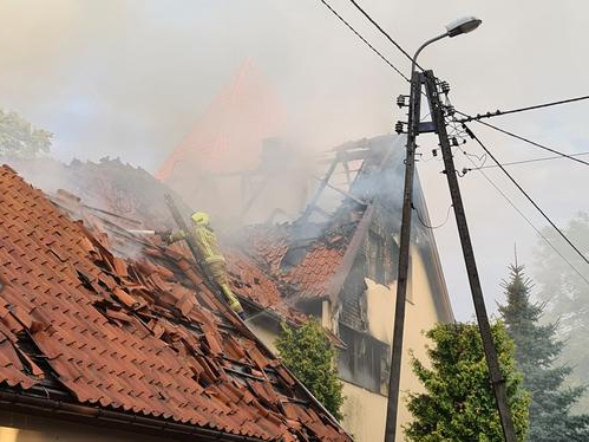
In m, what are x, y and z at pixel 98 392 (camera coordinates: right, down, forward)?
(-1.56, 1.37, 6.61)

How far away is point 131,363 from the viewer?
24.9 feet

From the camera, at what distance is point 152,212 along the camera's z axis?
1428 cm

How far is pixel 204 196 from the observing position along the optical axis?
18.7m

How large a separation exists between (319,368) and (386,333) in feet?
19.2

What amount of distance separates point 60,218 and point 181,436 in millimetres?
3165

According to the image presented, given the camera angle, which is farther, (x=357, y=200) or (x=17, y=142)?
(x=17, y=142)

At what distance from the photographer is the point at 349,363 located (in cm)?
1627

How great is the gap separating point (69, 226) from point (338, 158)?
1094 centimetres

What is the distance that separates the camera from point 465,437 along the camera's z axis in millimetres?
10973

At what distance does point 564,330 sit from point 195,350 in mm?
38119

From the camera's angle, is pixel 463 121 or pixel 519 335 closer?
pixel 463 121

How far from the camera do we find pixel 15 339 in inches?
250

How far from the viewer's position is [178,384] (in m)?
7.96

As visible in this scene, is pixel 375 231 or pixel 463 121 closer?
pixel 463 121

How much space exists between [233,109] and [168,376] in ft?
36.2

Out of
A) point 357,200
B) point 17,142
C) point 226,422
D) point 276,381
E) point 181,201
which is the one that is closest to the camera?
point 226,422

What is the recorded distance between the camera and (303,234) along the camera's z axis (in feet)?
58.8

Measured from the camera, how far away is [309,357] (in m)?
12.9

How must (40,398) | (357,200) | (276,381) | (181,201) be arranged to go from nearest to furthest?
(40,398) < (276,381) < (181,201) < (357,200)

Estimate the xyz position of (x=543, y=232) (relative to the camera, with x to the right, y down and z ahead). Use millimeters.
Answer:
(13862, 624, 45406)

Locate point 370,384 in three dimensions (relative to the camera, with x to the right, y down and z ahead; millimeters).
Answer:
(1567, 3390, 17022)

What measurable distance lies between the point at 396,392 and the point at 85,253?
4099mm
